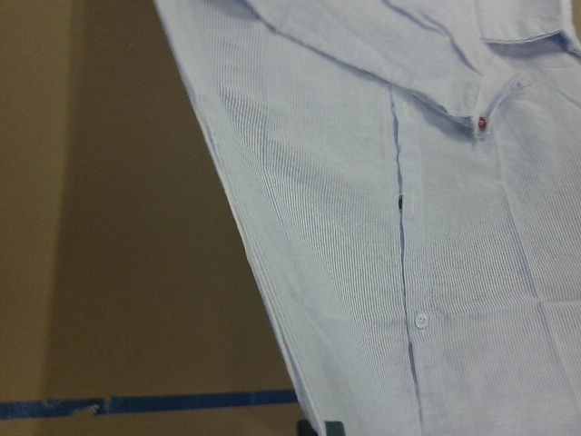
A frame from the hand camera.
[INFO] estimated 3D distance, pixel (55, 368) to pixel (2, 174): 124 mm
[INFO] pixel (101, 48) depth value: 301 mm
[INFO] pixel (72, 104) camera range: 286 mm
